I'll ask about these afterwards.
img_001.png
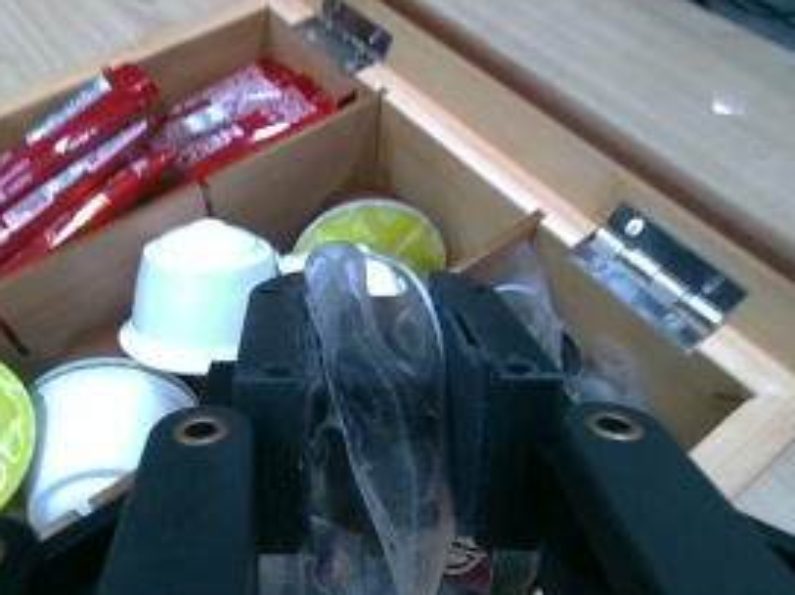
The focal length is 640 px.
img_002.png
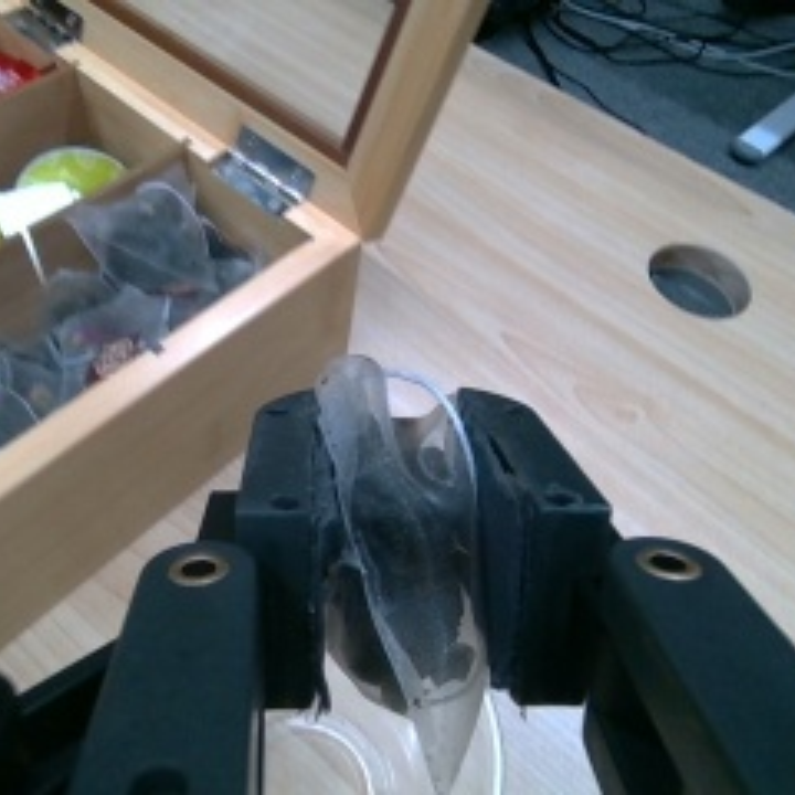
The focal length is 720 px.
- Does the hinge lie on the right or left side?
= left
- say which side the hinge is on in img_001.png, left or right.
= right
